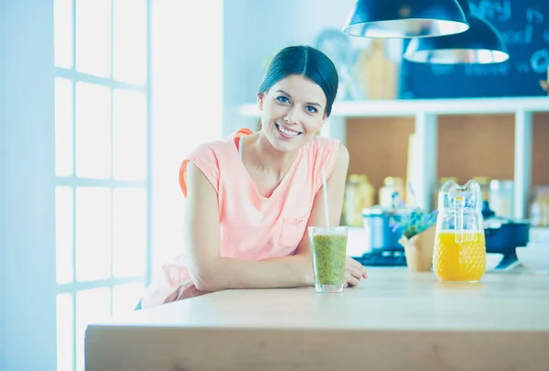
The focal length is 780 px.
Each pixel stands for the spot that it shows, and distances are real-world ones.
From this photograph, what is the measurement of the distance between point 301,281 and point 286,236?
0.39 meters

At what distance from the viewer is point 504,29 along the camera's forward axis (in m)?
4.43

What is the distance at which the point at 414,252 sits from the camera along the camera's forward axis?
2184 millimetres

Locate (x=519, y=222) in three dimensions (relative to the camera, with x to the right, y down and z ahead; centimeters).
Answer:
(79, 12, 250)

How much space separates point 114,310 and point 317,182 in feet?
6.27

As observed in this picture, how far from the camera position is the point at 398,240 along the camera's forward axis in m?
2.36

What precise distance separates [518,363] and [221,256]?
41.6 inches

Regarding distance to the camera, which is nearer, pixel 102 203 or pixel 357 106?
pixel 102 203

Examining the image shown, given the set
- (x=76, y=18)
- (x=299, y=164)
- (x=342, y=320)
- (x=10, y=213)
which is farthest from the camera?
(x=76, y=18)

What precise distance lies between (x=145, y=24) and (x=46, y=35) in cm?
125

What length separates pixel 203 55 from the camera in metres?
4.34

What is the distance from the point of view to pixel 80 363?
11.2ft

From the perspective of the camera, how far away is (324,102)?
2070 mm

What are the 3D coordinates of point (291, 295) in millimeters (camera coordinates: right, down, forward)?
(34, 223, 1583)

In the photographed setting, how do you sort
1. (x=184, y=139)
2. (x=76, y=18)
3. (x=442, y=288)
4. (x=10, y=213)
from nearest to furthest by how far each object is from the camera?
(x=442, y=288) < (x=10, y=213) < (x=76, y=18) < (x=184, y=139)

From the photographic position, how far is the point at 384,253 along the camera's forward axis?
8.73ft

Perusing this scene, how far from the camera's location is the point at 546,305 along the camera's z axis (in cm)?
141

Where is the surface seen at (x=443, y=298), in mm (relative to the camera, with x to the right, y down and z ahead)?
(330, 220, 1522)

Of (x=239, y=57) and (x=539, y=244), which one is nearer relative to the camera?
(x=539, y=244)

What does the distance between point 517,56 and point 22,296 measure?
9.85ft

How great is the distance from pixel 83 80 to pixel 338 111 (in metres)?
1.56

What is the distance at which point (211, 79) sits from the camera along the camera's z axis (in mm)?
4379
